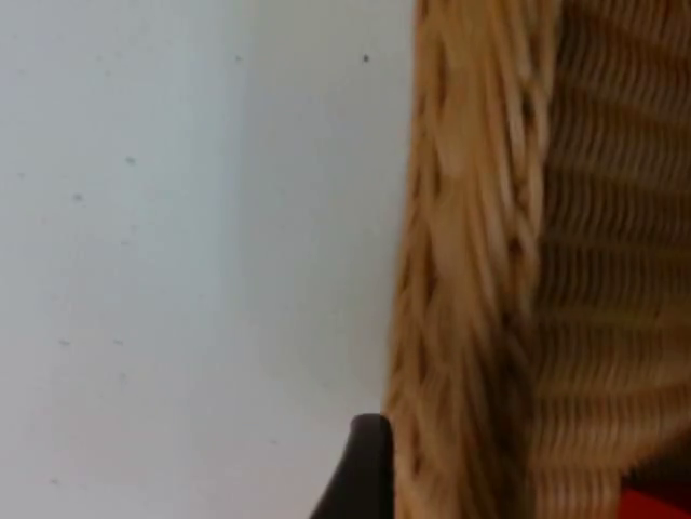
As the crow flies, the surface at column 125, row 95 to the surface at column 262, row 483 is 10.4 cm.
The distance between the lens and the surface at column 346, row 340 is 18.7 cm.
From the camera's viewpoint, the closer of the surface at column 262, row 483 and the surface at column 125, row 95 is the surface at column 125, row 95.
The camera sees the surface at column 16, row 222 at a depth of 14.3 cm.
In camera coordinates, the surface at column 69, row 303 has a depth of 15.0 cm.
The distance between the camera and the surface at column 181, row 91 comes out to 15.8 cm.
